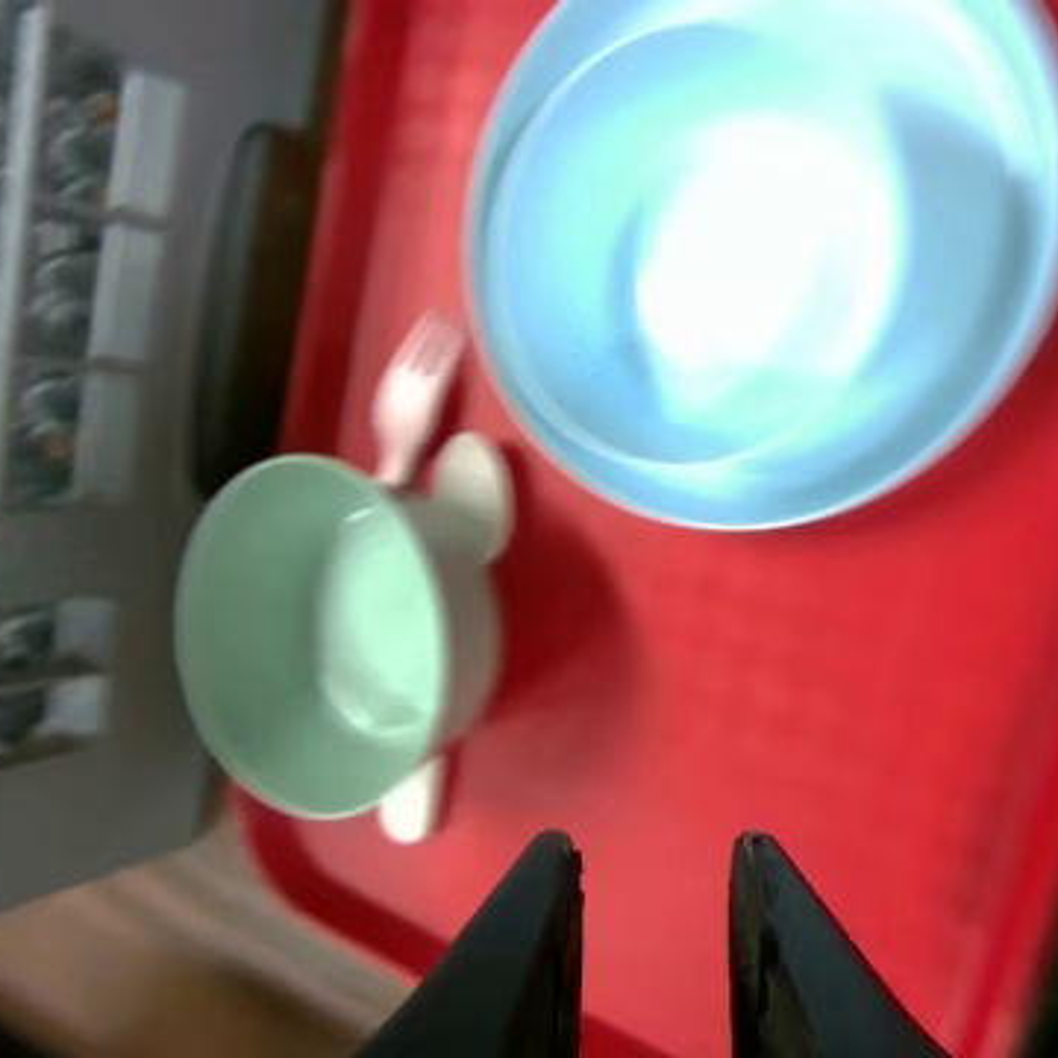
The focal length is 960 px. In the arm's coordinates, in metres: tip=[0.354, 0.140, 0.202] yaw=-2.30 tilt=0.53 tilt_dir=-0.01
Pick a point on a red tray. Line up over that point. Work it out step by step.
Red tray: pixel (847, 686)
Going straight down, the gripper lands at: (901, 619)
Gap right in the picture ≈ -0.016 m
Gap up in the picture ≈ -0.022 m
Picture right, in the arm's axes = (cos(yaw), sin(yaw)) = (cos(-2.30), sin(-2.30)) = (-0.666, -0.746)
Picture up, in the arm's axes = (-sin(yaw), cos(yaw)) = (0.746, -0.666)
Move = gap right × picture right + gap up × picture up = -0.016 × (-0.666, -0.746) + (-0.022) × (0.746, -0.666) = (-0.006, 0.027) m
New position = tip + move = (0.354, 0.140) + (-0.006, 0.027) = (0.348, 0.167) m
Length of the move = √((-0.006)² + 0.027²) = 0.028 m
Lined up before moving (within 0.02 m)? 0.028 ≥ 0.02, so no
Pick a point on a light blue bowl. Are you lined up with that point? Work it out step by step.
Light blue bowl: pixel (783, 171)
Going straight down, the gripper lands at: (901, 619)
Gap right in the picture ≈ -0.036 m
Gap up in the picture ≈ 0.135 m
Picture right, in the arm's axes = (cos(yaw), sin(yaw)) = (cos(-2.30), sin(-2.30)) = (-0.666, -0.746)
Picture up, in the arm's axes = (-sin(yaw), cos(yaw)) = (0.746, -0.666)
Move = gap right × picture right + gap up × picture up = -0.036 × (-0.666, -0.746) + 0.135 × (0.746, -0.666) = (0.125, -0.063) m
New position = tip + move = (0.354, 0.140) + (0.125, -0.063) = (0.479, 0.077) m
Length of the move = √(0.125² + (-0.063)²) = 0.140 m
Lined up (within 0.02 m)? 0.140 ≥ 0.02, so no
